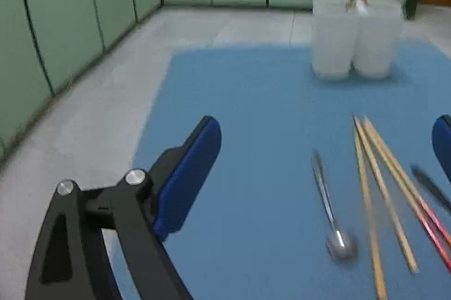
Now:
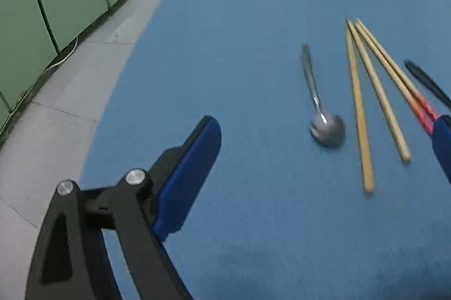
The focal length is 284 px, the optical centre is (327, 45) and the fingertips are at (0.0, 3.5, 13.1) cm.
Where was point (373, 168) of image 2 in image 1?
[385, 278]
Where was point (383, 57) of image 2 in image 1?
[390, 163]
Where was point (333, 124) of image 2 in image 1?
[349, 243]
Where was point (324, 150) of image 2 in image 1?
[341, 266]
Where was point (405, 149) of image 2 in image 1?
[411, 259]
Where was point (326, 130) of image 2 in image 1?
[342, 250]
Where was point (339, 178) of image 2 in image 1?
[355, 291]
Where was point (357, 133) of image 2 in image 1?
[369, 243]
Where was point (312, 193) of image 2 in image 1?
out of view
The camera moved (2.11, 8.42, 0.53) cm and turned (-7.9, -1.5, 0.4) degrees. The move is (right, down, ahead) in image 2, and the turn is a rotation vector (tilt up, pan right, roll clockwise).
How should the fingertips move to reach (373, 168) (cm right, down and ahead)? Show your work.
Same point in image 1: (385, 278)
Lens distortion: too large to triangulate
Estimated depth ≈ 20.7 cm
Right of the camera ≈ 3.6 cm
Down from the camera ≈ 9.7 cm
Offset = (right, down, depth) - fingertips = (3.6, 9.7, 20.7) - (0.0, 3.5, 13.1) = (3.6, 6.2, 7.6) cm
Between the fingers? no
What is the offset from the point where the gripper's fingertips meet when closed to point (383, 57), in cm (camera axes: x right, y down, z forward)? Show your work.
Same point in image 1: (390, 163)
Lens distortion: too large to triangulate
Estimated depth ≈ 32.6 cm
Right of the camera = (x - centre x) × depth / focal length = (383 - 327) × 32.6 / 284 = 6.4 cm
Down from the camera = (y - centre y) × depth / focal length = (57 - 45) × 32.6 / 284 = 1.4 cm
Offset = (right, down, depth) - fingertips = (6.4, 1.4, 32.6) - (0.0, 3.5, 13.1) = (6.4, -2.1, 19.5) cm
Between the fingers? no
